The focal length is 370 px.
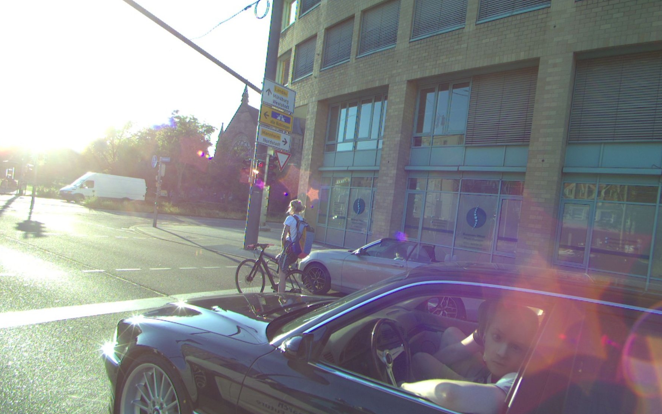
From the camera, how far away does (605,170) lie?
406 inches

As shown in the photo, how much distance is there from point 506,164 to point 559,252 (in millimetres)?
3138

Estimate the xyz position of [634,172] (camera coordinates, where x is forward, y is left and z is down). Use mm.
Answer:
(9906, -8274, -897)

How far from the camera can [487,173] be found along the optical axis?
12651 mm

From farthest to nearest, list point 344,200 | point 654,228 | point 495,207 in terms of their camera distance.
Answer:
1. point 344,200
2. point 495,207
3. point 654,228

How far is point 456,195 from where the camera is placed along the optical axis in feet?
43.8

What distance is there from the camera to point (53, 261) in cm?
746

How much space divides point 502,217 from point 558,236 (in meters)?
1.74

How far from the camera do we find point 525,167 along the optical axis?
11.7 metres

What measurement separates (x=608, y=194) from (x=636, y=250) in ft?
10.7

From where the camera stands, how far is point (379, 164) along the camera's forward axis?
1598cm

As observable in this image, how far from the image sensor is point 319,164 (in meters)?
18.8

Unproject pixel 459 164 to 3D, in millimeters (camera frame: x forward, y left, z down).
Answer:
(13339, -4683, -1477)

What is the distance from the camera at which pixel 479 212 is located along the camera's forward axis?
12705 mm

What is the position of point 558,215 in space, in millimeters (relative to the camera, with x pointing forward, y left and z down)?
(11035, -6895, 261)

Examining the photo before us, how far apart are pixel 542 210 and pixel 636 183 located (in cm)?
245

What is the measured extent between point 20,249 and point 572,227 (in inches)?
567

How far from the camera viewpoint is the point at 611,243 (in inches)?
406

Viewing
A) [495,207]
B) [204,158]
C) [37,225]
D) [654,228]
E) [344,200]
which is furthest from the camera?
[204,158]

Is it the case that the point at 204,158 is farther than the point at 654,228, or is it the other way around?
the point at 204,158

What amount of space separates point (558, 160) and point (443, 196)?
397 centimetres

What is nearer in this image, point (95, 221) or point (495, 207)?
point (495, 207)

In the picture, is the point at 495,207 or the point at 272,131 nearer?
the point at 495,207
